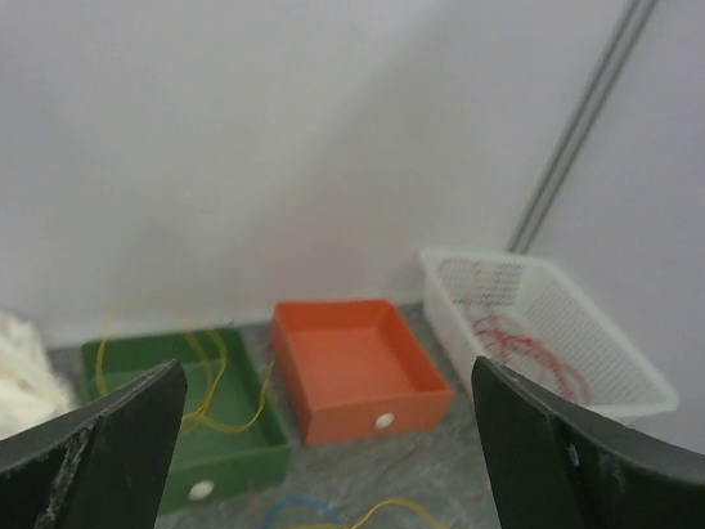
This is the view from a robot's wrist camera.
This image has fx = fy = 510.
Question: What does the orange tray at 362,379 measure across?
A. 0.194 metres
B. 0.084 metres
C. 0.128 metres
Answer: A

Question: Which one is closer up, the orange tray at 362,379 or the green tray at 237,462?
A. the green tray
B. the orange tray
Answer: A

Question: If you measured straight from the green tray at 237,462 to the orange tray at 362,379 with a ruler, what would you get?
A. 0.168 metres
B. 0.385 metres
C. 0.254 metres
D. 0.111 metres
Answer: C

